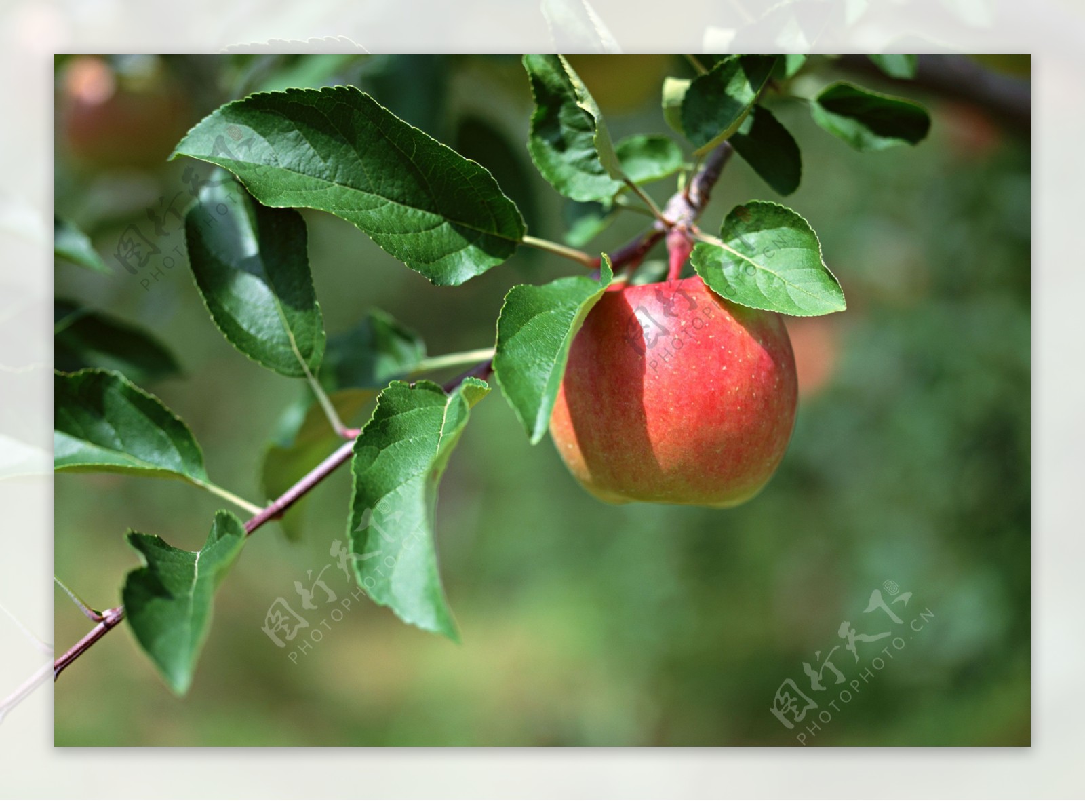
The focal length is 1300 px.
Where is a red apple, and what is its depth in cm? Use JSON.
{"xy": [676, 396], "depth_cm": 37.3}
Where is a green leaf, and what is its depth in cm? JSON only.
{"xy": [363, 177], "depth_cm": 37.4}
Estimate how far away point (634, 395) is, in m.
0.374
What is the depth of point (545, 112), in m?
0.399
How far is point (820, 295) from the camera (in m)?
0.355
